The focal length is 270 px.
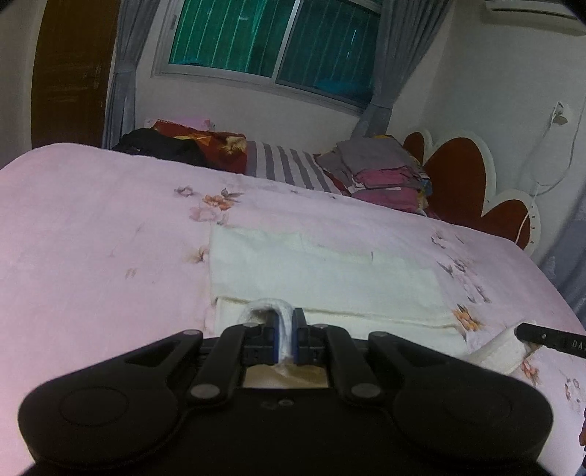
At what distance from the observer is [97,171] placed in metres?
0.456

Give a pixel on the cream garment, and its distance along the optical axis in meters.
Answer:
(322, 275), 0.405 meters

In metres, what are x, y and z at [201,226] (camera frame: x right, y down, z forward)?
(-0.133, -0.031, 0.415)

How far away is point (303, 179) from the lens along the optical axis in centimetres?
149.2

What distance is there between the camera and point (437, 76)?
1666 millimetres

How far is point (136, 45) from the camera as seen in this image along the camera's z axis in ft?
4.164

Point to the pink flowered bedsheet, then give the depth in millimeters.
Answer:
(92, 238), 320 millimeters

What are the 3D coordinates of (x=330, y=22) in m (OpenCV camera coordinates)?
(0.333, -1.673, 1.501)

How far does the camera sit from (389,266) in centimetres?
47.7

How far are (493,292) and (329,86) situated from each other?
1.872 metres

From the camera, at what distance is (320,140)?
2002 millimetres

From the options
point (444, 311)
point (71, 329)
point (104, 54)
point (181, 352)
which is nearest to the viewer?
point (181, 352)

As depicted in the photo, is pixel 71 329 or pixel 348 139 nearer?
pixel 71 329

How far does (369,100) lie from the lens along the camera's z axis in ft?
6.240

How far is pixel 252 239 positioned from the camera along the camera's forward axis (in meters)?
0.427

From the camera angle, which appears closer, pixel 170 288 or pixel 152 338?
pixel 152 338

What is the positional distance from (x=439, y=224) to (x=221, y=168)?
3.067 feet

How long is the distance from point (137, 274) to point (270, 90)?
6.115 ft

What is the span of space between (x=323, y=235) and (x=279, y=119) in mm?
1657
